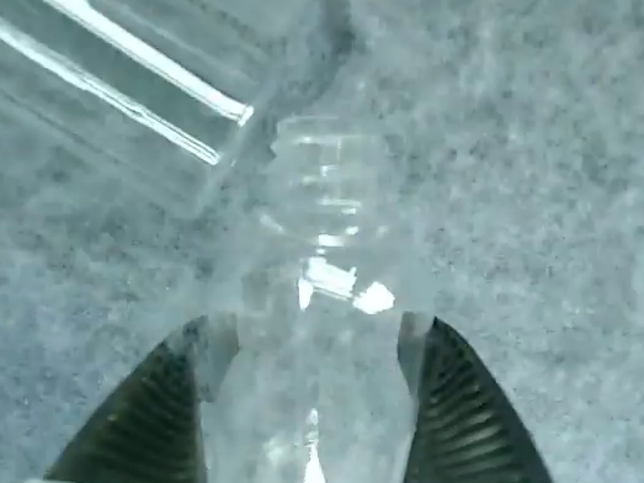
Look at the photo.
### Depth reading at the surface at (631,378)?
Roughly 0.17 m

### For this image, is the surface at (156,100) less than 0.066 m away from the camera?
Nope

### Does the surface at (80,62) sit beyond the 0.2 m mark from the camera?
Nope

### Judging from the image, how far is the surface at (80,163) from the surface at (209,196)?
Roughly 0.03 m

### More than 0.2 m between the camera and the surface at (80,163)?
Nope

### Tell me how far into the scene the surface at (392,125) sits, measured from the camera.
Roughly 0.14 m

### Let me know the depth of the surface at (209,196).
Roughly 0.15 m

